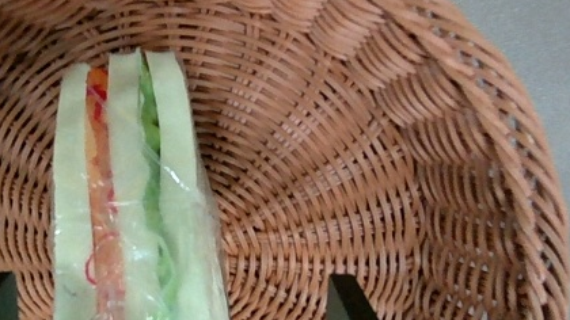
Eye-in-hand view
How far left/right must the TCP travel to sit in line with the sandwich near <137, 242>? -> 0.5 in to the left.
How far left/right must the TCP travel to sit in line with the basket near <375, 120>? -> 3.1 in to the right.
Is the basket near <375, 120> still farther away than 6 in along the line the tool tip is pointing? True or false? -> false
